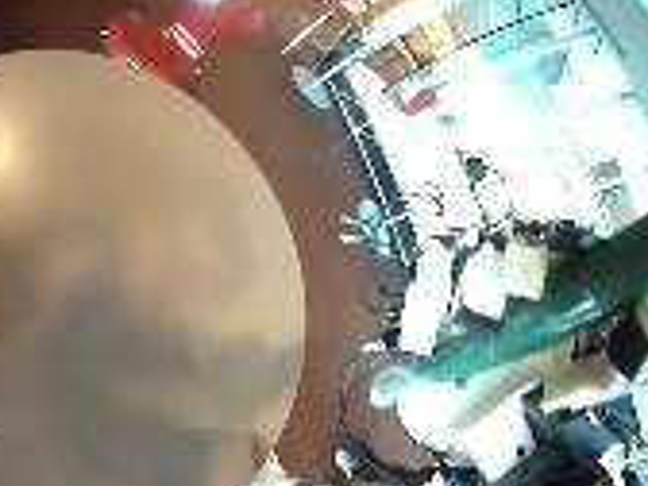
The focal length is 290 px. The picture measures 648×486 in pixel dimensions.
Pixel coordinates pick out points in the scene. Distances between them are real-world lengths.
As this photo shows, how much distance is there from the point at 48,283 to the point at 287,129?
7.698 feet

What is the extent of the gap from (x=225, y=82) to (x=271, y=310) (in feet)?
6.67

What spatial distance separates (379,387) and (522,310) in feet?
0.31

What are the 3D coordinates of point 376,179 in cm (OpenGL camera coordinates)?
(58.1, 71.5, -322.0)

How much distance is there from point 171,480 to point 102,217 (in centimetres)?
41.1

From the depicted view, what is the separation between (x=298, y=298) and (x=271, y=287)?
81 mm

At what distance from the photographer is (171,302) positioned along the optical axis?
407 millimetres

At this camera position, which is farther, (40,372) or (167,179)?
(167,179)

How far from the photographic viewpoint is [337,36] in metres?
3.49

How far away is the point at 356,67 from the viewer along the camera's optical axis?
3301mm

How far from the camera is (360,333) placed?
2.20 meters

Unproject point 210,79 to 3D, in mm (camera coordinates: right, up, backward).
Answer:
(-770, 1200, -1847)

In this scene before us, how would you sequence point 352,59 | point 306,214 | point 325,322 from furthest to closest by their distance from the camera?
point 352,59, point 306,214, point 325,322

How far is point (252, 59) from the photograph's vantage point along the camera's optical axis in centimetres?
239.7

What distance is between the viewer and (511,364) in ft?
0.41

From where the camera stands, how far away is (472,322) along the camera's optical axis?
121 mm

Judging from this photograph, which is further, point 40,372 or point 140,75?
point 140,75

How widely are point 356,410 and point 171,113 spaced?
6.531 ft

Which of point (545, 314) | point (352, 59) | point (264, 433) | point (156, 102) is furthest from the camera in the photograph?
point (352, 59)

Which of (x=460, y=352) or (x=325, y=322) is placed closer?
(x=460, y=352)

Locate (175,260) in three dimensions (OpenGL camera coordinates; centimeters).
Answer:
(-24.4, -2.3, -43.7)

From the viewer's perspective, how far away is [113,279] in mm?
347

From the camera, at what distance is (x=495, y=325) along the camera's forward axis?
11.6cm
